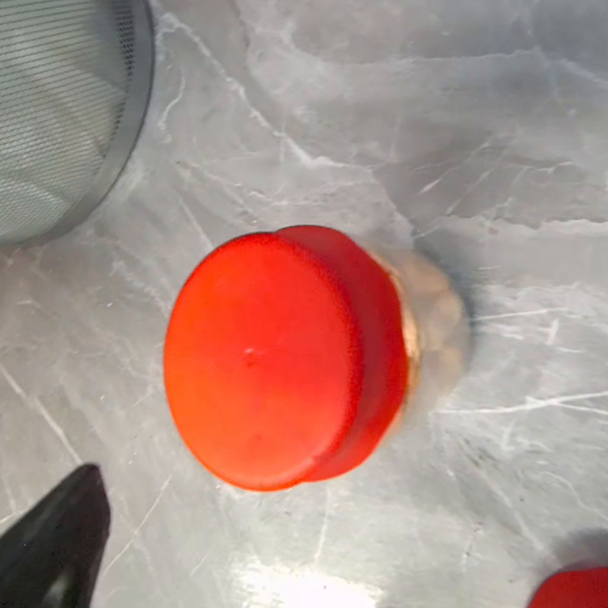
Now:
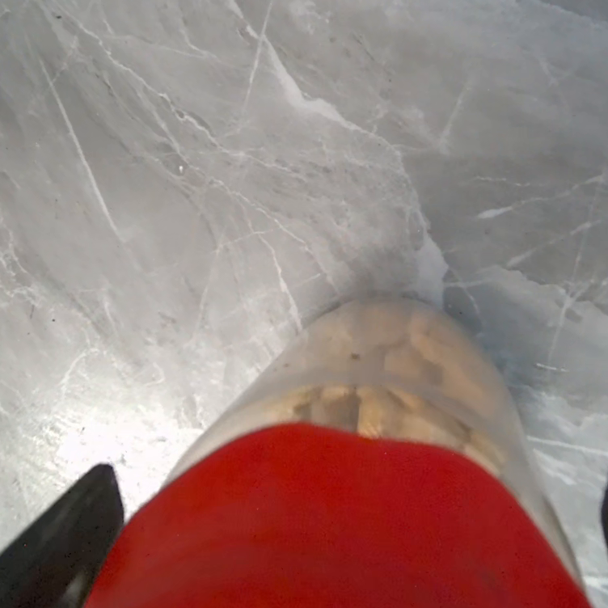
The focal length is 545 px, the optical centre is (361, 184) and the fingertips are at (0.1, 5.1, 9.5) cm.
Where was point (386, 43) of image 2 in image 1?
[348, 112]
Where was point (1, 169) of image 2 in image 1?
[162, 256]
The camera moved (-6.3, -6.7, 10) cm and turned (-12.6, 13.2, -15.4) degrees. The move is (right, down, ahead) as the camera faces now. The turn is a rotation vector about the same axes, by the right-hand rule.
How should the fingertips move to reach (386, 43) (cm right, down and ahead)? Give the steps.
In image 1: (348, 112)
Lens distortion: small
Without the rotation = (348, 112) rotated by (12.6, -13.2, 15.4) degrees = (255, -38)
Shift in x = 255 - 386 = -131 px
Pixels from centre = 255 - 361 = -106 px
Depth = (focal length * move right - pixels from centre * move ahead) / shift = (545 * (-6.3) - (-106) * 10) / (-131) = (-3433.5 - (-1060)) / (-131) = -2373.5 / (-131) = 18.1 cm
Right of the camera: about 0.8 cm
Down from the camera: about -4.4 cm
From the fingertips = (right, down, depth) - fingertips = (0.8, -4.4, 18.1) - (0.1, 5.1, 9.5) = (0.7, -9.5, 8.6) cm
Is that point where the fingertips would close? no
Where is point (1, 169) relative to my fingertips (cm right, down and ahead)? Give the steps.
In image 1: (162, 256)
Lens distortion: small, but non-square pixels can throw off triangulation
Depth by eye: about 19.6 cm
Right of the camera = (x - centre x) * depth / focal length = (1 - 361) * 19.6 / 545 = -12.9 cm
Down from the camera = (y - centre y) * depth / focal length = (169 - 184) * 19.6 / 545 = -0.5 cm
From the fingertips = (right, down, depth) - fingertips = (-12.9, -0.5, 19.6) - (0.1, 5.1, 9.5) = (-13.0, -5.6, 10.1) cm
Is that point where the fingertips would close? no
